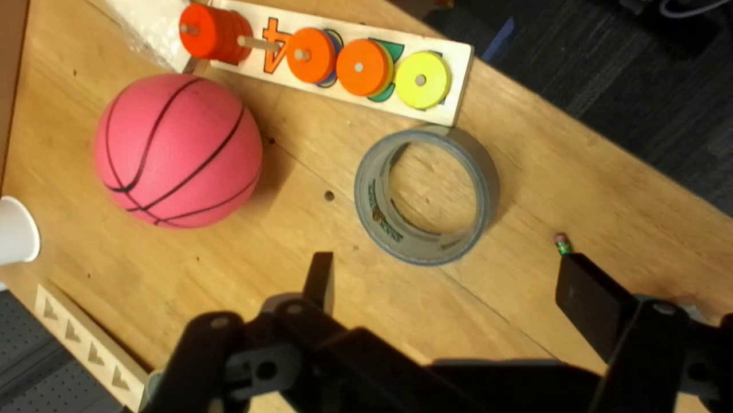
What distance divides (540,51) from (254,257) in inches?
38.26

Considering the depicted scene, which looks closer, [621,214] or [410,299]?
[621,214]

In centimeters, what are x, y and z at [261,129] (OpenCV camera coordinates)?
(-9.3, -6.9, 36.7)

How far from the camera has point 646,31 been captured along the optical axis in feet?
3.181

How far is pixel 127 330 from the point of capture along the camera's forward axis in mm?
524

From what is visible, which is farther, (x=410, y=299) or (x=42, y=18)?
(x=42, y=18)

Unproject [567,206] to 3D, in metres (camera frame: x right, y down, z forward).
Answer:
(0.134, -0.001, 0.283)

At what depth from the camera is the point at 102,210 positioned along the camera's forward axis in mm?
487

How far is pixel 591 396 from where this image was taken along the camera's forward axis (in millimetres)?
86

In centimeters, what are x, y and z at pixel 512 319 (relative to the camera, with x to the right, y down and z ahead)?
(11.0, 8.5, 32.0)

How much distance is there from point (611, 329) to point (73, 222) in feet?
1.909

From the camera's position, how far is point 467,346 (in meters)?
0.342

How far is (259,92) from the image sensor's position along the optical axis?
35.7 cm

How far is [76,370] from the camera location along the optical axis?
982mm

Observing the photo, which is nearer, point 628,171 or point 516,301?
point 628,171

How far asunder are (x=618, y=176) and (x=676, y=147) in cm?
96.8

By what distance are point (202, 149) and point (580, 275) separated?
24.1 cm

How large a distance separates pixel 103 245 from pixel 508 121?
0.475 meters

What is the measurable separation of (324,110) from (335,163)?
4.4cm

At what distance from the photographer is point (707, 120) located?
3.236ft

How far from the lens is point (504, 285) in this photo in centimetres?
31.6

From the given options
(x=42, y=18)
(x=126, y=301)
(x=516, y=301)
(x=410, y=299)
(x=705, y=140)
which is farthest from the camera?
(x=705, y=140)

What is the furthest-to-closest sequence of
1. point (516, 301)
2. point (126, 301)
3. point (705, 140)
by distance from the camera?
1. point (705, 140)
2. point (126, 301)
3. point (516, 301)
